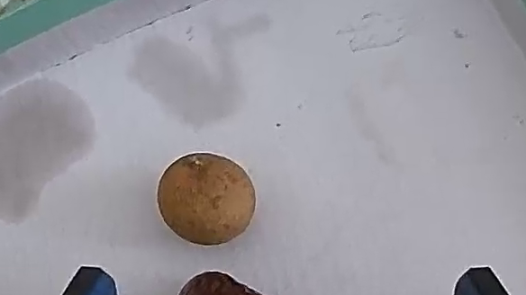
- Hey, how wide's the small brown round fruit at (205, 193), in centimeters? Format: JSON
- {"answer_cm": 2.6}
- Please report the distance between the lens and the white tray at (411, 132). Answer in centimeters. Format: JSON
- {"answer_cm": 16.1}
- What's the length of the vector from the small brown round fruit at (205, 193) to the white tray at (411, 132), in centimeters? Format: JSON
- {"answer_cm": 6.3}
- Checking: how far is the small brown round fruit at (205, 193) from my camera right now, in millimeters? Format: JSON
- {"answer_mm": 141}
